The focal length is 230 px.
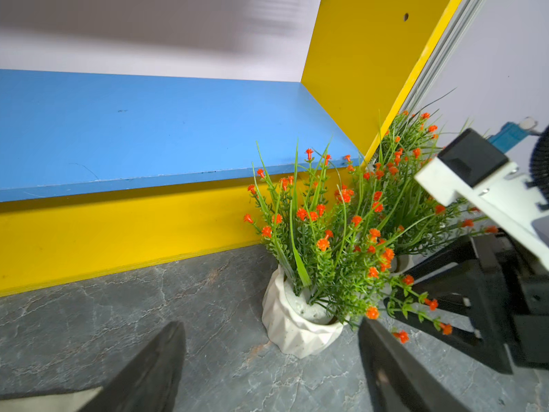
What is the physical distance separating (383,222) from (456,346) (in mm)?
97

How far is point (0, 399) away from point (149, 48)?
508 mm

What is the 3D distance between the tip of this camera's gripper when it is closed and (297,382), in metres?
0.20

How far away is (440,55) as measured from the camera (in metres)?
0.67

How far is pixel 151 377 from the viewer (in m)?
0.07

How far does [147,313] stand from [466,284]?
0.30m

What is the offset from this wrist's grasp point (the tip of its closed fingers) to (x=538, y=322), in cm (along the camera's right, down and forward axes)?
(14.7, 1.0, 3.5)

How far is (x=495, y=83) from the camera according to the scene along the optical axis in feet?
1.90

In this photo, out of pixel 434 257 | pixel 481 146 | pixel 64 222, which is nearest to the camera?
pixel 481 146

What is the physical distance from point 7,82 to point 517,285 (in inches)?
19.36

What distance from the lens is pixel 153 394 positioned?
74 mm

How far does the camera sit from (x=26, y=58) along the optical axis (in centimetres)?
38.1

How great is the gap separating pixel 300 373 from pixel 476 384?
0.728 ft

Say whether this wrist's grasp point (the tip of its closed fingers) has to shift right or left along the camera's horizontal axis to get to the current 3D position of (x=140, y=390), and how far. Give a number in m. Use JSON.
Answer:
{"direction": "left", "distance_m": 0.035}

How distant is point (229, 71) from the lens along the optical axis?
0.52 m

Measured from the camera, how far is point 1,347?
0.22m

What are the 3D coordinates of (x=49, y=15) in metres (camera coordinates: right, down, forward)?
(-0.365, -0.289, 0.357)

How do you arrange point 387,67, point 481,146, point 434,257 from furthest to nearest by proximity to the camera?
point 387,67
point 434,257
point 481,146

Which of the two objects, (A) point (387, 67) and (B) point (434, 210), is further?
(A) point (387, 67)

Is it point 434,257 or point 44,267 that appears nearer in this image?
point 434,257

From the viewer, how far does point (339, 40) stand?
306 mm

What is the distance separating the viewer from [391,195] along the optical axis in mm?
230

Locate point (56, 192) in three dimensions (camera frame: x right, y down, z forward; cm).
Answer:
(-17.7, -1.0, 18.1)

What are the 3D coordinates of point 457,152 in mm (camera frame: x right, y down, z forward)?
(121, -33, 157)

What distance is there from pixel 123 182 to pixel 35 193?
62 mm

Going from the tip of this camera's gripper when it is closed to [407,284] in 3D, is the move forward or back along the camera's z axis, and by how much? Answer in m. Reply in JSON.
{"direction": "forward", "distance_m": 0.081}

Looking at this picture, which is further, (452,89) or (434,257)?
(452,89)
